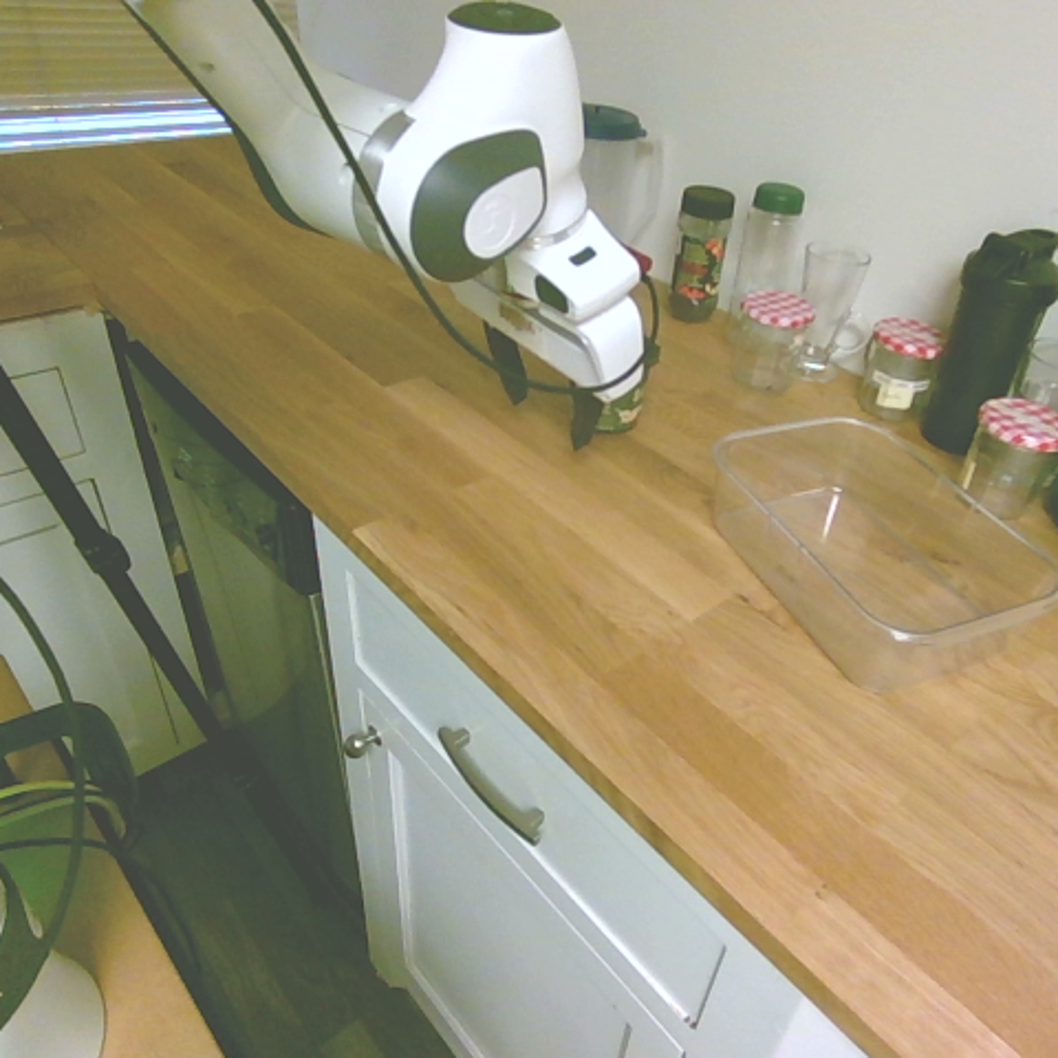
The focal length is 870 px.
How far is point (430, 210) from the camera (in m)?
0.48
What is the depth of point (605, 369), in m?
0.63
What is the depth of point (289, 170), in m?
0.52
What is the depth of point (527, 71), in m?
0.51
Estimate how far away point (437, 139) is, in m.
0.48
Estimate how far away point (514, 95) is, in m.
0.51
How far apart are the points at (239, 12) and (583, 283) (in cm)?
24.7
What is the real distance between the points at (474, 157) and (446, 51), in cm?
7.1
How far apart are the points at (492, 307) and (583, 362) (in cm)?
10.7
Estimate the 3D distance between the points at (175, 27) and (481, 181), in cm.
16.3
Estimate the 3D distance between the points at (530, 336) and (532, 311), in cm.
2.4
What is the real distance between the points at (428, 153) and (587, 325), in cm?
16.7
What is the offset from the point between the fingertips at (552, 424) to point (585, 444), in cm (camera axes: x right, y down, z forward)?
3.1, 2.1, -3.3
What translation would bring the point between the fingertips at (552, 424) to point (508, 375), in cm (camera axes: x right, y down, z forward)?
-3.8, -4.1, -1.6
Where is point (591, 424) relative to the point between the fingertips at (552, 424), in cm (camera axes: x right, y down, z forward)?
3.7, 0.6, -5.1
